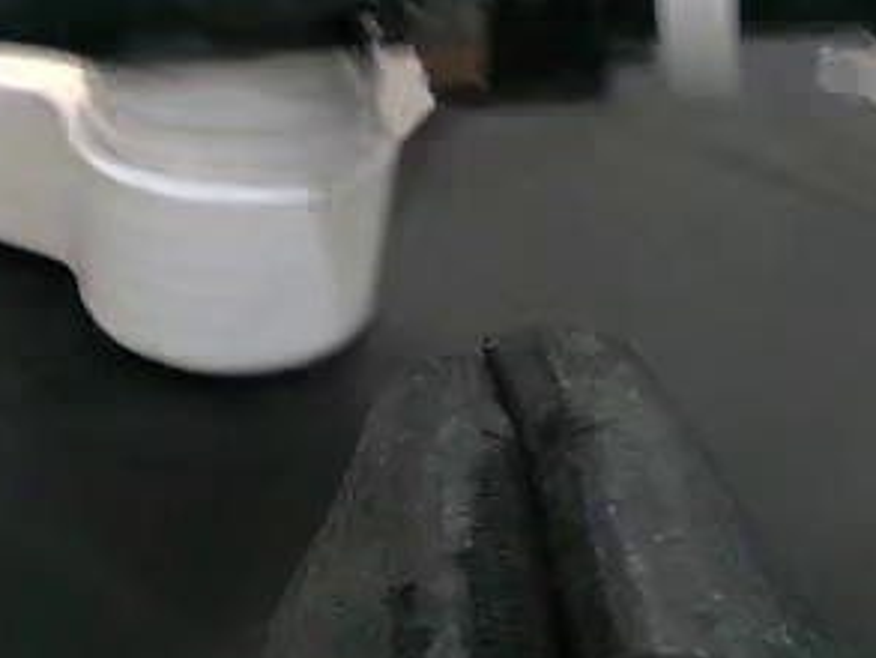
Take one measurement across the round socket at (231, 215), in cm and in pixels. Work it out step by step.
Real span: about 6.1 cm
Edge pixels: (73, 215), (387, 215)
Span in pixels = 387 - 73 = 314 px
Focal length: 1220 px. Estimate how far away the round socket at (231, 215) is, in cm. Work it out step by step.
Depth = focal length * real span / span in pixels = 1220 * 6.1 / 314 = 23.7 cm
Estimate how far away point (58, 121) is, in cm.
23.9
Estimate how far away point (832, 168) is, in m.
0.367
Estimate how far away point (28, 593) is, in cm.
19.5
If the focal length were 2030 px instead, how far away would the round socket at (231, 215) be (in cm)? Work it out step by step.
Depth = focal length * real span / span in pixels = 2030 * 6.1 / 314 = 39.4 cm
